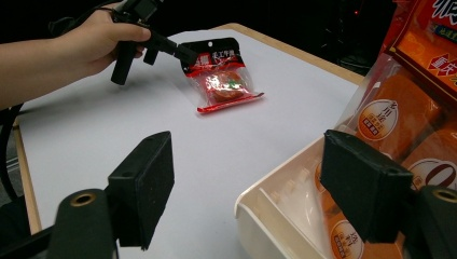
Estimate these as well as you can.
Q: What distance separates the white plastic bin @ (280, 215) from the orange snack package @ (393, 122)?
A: A straight line from the white plastic bin @ (280, 215) to the orange snack package @ (393, 122) would be 4.5 in long.
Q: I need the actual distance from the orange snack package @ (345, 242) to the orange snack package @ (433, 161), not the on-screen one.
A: The distance separating the orange snack package @ (345, 242) and the orange snack package @ (433, 161) is roughly 3.6 in.
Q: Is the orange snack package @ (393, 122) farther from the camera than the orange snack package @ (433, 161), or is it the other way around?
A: In this photo, of the orange snack package @ (393, 122) and the orange snack package @ (433, 161), the more distant one is the orange snack package @ (393, 122).
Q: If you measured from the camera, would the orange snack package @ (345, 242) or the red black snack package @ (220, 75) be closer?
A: In the depth comparison of the orange snack package @ (345, 242) and the red black snack package @ (220, 75), the closer one is the orange snack package.
